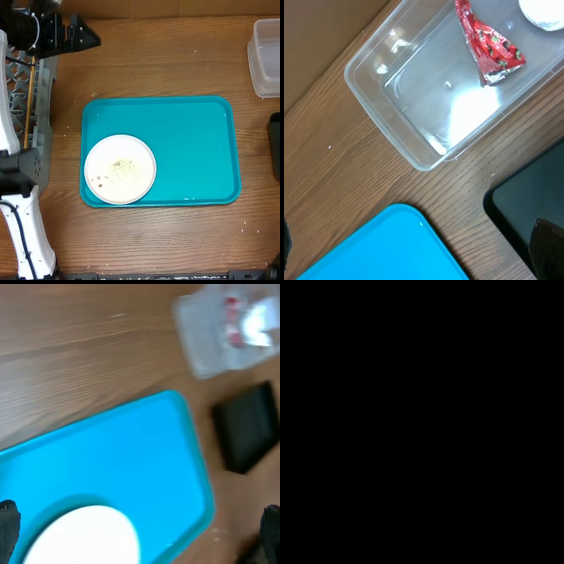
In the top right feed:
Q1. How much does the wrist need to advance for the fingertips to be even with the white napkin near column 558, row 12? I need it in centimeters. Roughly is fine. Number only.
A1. 28

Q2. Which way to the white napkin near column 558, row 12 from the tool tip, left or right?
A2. right

